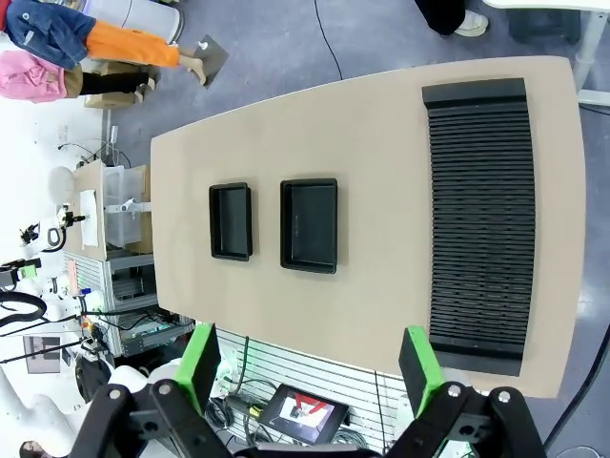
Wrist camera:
What is the distance between the camera and the spot at (259, 357)? No need to be exact.
=> The depth of the spot at (259, 357) is 1.05m.
I'd like to know the distance between the spot at (259, 357) and the trays near (232, 221). No need to be exact.
=> The straight-line distance between the spot at (259, 357) and the trays near (232, 221) is 0.47m.
Camera distance of the spot at (56, 12)? No need to be exact.
=> The distance between the camera and the spot at (56, 12) comes out to 1.28m.
Can you tell how much farther the camera is from the spot at (300, 73) than from the spot at (383, 441)? No need to be exact.
=> The front-to-back separation from the spot at (383, 441) back to the spot at (300, 73) is 0.90m.
What's the distance to the spot at (97, 224) from the camera position? No need to be exact.
=> The spot at (97, 224) lies at roughly 1.77m from the camera.
please estimate depth for the trays near (232, 221)
No need to be exact.
=> The trays near (232, 221) sit 0.87m from the camera.
Compute the depth of the spot at (266, 196) in camera coordinates. No need to be exact.
=> The depth at the spot at (266, 196) is 0.79m.
